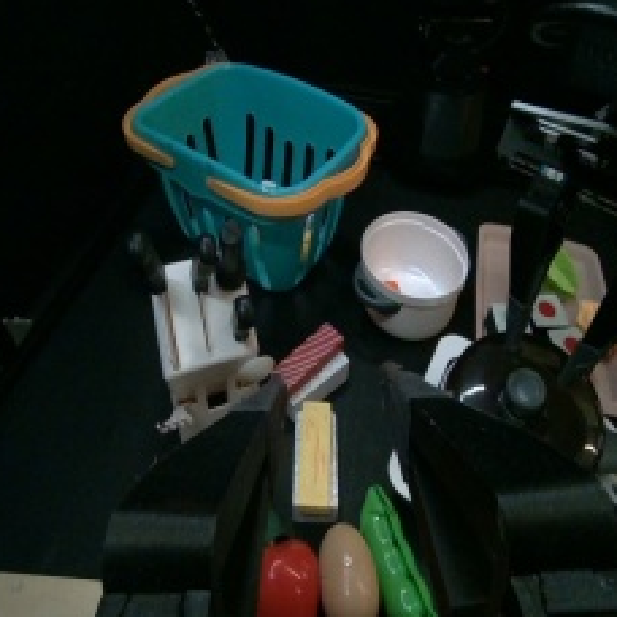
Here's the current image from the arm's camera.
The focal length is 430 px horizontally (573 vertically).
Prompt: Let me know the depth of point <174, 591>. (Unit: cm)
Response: 6.9

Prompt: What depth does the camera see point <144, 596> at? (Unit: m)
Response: 0.069

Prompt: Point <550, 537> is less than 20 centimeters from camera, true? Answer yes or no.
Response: Yes

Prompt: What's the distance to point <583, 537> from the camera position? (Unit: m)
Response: 0.068

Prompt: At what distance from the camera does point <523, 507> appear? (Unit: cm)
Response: 7.0

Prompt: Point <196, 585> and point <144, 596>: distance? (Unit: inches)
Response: 0.3

